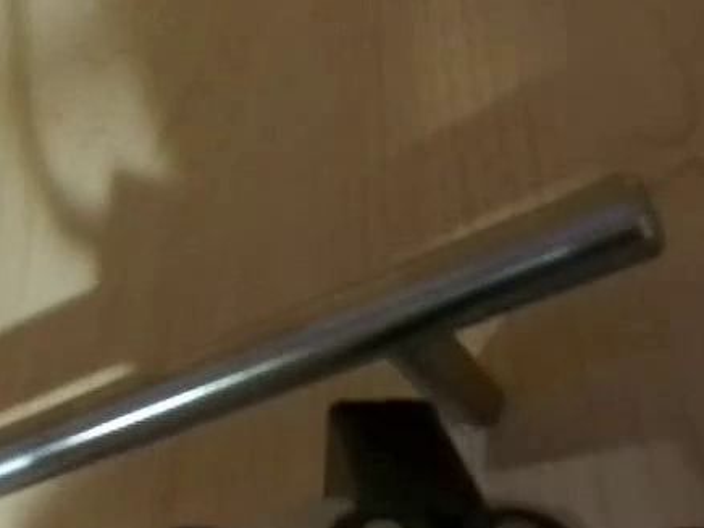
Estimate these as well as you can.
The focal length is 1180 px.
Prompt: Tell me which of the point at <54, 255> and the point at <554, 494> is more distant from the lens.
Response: Looks like the point at <54, 255>.

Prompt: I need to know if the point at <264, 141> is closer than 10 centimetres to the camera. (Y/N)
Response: N

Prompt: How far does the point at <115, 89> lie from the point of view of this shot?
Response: 32.2 centimetres, roughly.

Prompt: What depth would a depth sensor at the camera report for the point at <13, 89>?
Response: The camera is 35.9 centimetres from the point at <13, 89>.

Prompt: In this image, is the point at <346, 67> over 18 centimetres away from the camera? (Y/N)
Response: Y

